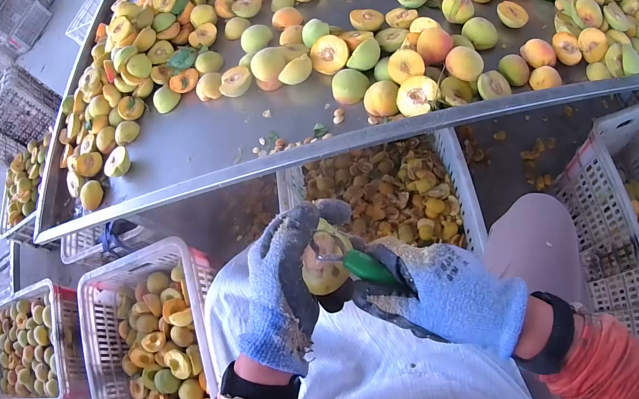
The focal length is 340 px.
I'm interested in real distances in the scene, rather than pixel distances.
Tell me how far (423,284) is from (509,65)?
0.447 m

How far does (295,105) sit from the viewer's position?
1.878ft

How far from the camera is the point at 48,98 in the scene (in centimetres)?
121.2

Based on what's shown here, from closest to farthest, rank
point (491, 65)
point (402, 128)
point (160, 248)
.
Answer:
point (402, 128) → point (491, 65) → point (160, 248)

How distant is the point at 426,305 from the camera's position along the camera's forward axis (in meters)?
0.225

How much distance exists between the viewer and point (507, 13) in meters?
0.494

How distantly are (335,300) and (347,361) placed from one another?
0.610 ft

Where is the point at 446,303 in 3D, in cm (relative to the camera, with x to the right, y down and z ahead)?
(8.9, 7.0, 21.7)

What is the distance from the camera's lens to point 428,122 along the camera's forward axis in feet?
1.441

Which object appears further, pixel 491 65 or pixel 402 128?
pixel 491 65

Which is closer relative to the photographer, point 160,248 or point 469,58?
point 469,58

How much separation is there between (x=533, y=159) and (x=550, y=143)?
11.4 centimetres

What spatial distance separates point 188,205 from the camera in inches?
36.48

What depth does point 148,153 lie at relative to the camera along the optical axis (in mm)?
629

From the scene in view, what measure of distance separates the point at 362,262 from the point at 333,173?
54.5cm

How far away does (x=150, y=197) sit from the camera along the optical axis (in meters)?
0.510

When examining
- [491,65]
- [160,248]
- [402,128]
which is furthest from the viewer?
[160,248]

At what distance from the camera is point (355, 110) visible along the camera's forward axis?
533mm

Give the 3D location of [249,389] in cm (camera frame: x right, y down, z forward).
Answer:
(-5.3, 15.2, 23.9)

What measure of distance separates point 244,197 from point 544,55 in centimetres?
85.4

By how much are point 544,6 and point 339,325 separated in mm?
757

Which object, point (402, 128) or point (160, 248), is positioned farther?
point (160, 248)

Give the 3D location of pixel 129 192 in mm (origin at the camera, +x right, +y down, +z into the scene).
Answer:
(-376, -17, 606)
